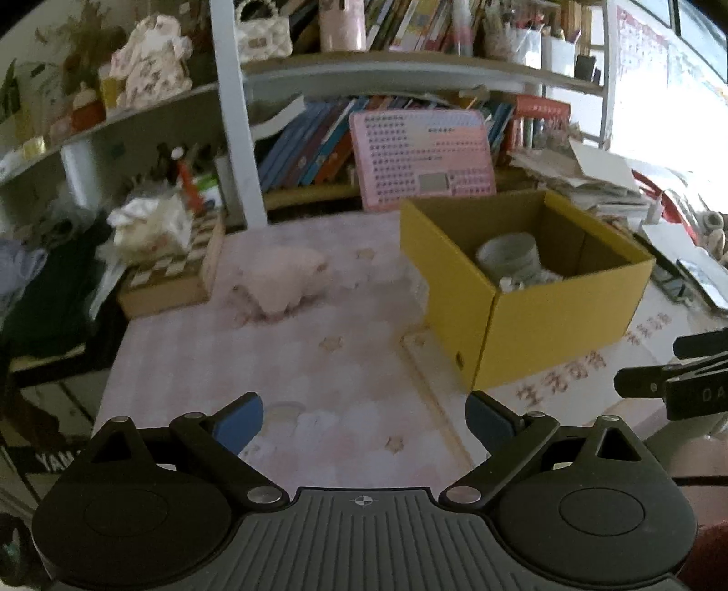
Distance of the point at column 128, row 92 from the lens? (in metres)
0.384 metres.
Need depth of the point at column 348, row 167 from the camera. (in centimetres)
67.4 centimetres.
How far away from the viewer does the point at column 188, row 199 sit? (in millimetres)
585 millimetres.
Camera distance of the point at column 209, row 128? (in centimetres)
71.0 centimetres.
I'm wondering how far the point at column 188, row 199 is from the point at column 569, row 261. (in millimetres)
682 millimetres.
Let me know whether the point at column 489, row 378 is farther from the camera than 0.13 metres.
Yes.
